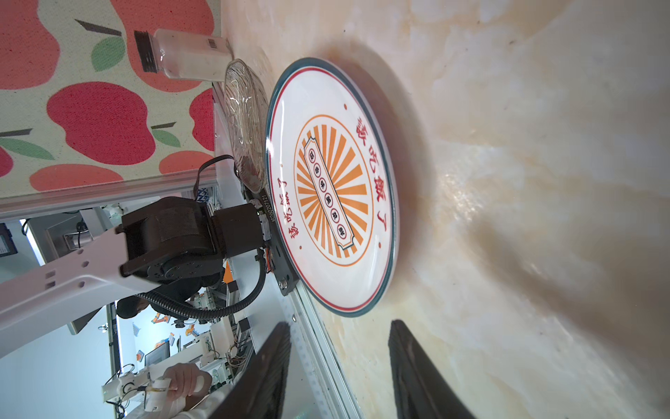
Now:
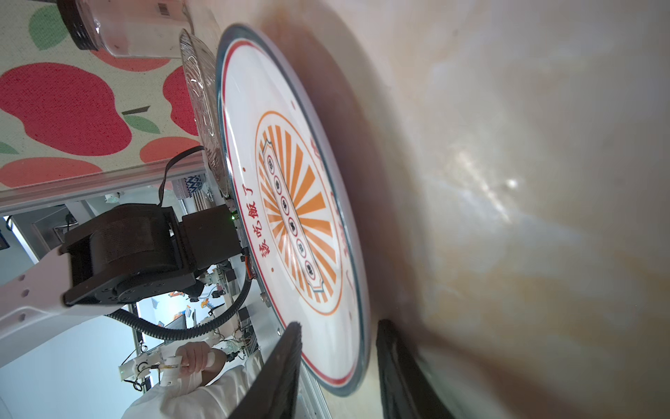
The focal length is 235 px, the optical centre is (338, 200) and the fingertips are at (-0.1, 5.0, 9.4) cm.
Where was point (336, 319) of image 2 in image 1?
[364, 261]
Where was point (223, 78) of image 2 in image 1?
[280, 94]
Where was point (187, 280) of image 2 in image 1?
[218, 266]
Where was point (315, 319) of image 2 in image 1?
[341, 274]
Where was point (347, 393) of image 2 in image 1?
[365, 311]
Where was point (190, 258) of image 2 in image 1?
[221, 245]
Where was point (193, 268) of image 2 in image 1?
[225, 254]
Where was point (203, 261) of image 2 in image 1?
[232, 249]
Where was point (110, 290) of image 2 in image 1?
[160, 266]
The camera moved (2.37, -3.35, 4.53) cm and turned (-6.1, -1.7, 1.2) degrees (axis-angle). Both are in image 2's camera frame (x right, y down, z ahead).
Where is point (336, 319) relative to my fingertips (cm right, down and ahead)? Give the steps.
Match in image 1: (364, 261)
Lens distortion: small
With the camera's turn undone = (364, 261) rotated by (6.1, 1.7, -1.2) degrees = (371, 234)
Shift in y = 234 - 319 = -85 px
Pixels from centre = 234 - 200 = 34 px
Depth = (focal length · move down - pixels from centre · move ahead) / shift = (235 · (-3.35) - 34 · 4.53) / (-85) = (-787.25 - 154.02) / (-85) = -941.27 / (-85) = 11.1 cm
Right of the camera ≈ -0.1 cm
Down from the camera ≈ 5.3 cm
Offset = (right, down, depth) - fingertips = (-0.1, 5.3, 11.1) - (-0.1, 5.0, 9.4) = (0.0, 0.3, 1.7) cm
If I closed now, would that point be between the fingertips? maybe
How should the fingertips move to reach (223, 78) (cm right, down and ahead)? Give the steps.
Match in image 1: (280, 94)
Lens distortion: small
With the camera's turn undone = (280, 94) rotated by (6.1, 1.7, -1.2) degrees = (282, 64)
Shift in x = 282 - 223 = 59 px
Pixels from centre = 282 - 338 = -56 px
Depth = (focal length · move right - pixels from centre · move ahead) / shift = (235 · 2.37 - (-56) · 4.53) / 59 = (556.95 - (-253.68)) / 59 = 810.63 / 59 = 13.7 cm
Right of the camera ≈ -6.8 cm
Down from the camera ≈ -6.7 cm
Offset = (right, down, depth) - fingertips = (-6.8, -6.7, 13.7) - (-0.1, 5.0, 9.4) = (-6.7, -11.7, 4.3) cm
If I closed now, would that point be between the fingertips? no
